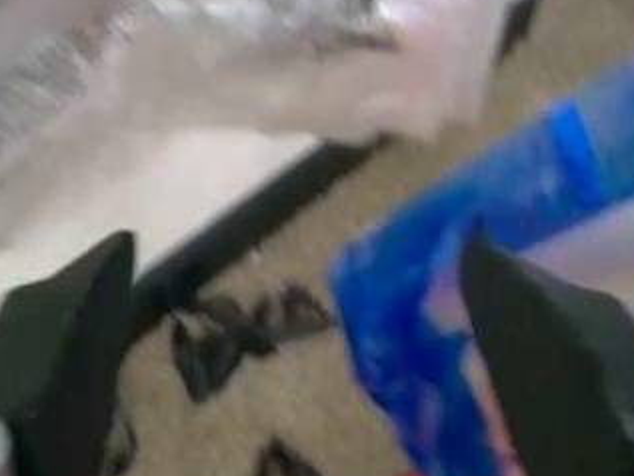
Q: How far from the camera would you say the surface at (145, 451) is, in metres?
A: 0.465 m
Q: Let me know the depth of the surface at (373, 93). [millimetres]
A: 321 mm
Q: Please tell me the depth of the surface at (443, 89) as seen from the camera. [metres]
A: 0.325 m
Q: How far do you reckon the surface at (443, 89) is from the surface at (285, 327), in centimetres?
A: 25.4 cm
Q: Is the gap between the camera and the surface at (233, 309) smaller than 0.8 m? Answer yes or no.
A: yes
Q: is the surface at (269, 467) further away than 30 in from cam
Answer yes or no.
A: no
